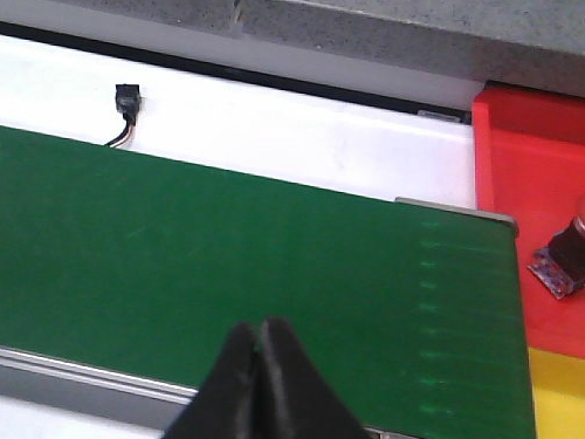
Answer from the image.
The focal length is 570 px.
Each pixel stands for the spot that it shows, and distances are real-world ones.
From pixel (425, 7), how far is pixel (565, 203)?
19.6 cm
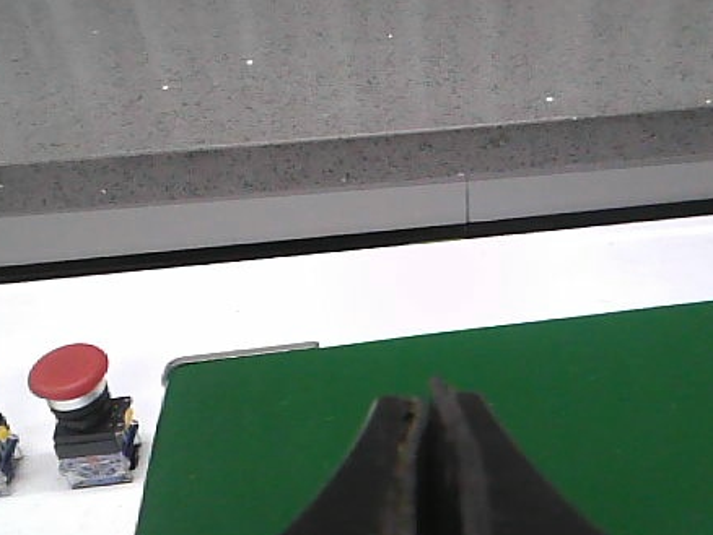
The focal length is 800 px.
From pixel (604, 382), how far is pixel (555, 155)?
23.9 cm
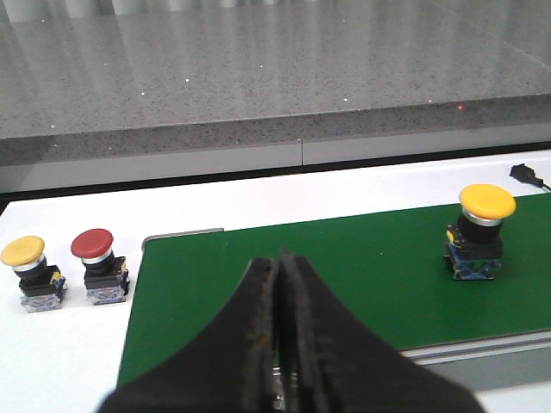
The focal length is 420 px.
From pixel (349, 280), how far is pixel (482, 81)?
41.0 cm
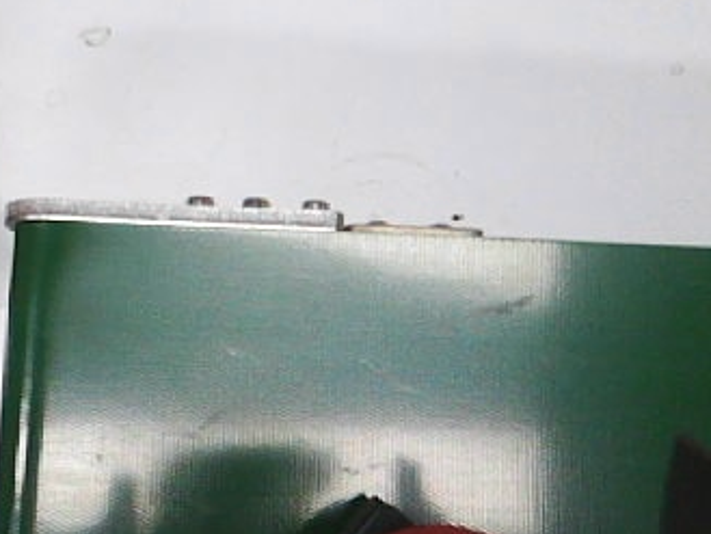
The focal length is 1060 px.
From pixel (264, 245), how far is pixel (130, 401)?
4.8 cm
